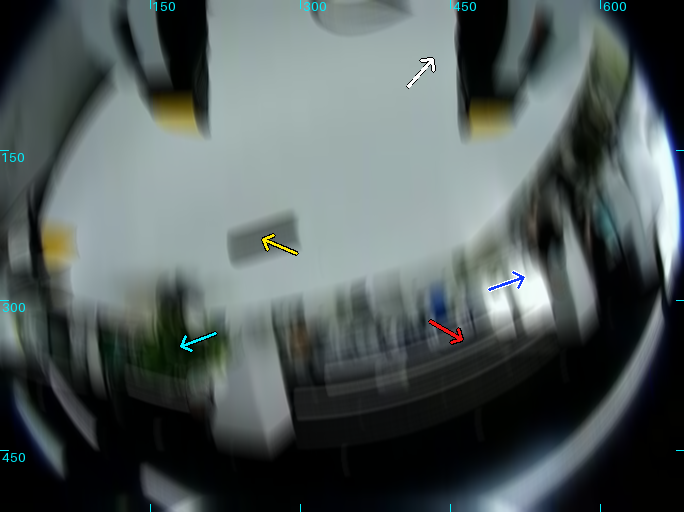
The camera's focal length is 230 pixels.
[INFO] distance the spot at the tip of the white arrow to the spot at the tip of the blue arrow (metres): 4.844
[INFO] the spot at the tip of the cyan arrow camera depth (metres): 0.526
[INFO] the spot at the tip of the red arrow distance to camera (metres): 4.347
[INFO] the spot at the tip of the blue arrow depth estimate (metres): 3.191
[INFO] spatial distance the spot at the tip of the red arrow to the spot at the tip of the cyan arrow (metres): 5.662
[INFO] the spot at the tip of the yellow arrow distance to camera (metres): 0.432
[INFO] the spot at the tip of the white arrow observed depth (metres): 0.171
